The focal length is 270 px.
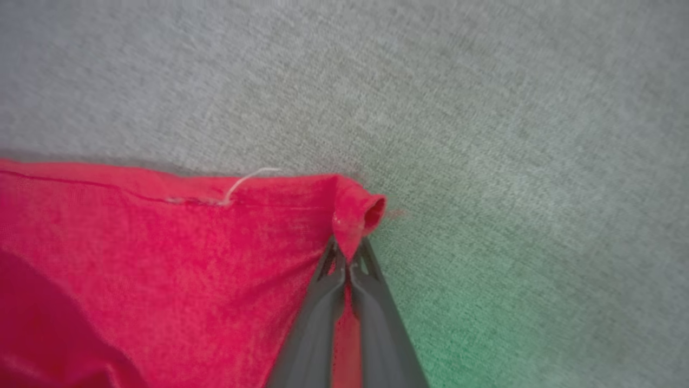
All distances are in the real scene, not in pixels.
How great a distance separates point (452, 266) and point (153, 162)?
0.372ft

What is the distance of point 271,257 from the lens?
0.090 metres

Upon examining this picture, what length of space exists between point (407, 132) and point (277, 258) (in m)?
0.063

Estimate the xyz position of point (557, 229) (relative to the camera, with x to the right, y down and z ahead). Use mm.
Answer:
(78, 13, 95)

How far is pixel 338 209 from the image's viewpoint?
0.287 ft

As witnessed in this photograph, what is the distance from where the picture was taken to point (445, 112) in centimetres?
9.4

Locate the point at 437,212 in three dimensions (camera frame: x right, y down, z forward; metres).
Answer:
(0.033, 0.006, 0.094)

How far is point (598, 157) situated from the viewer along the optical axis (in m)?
0.095

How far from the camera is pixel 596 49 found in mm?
97

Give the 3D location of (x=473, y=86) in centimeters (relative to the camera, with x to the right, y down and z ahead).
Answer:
(4.6, -3.9, 9.4)

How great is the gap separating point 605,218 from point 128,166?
17.7 cm

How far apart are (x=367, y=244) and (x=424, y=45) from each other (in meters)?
0.073

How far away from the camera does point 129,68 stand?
0.305 feet

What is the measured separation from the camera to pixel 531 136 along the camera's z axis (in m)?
0.095

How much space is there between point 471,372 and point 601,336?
5.3cm

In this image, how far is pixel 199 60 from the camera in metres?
0.093

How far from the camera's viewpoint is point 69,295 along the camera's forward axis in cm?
8.9

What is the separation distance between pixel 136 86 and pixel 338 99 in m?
0.074
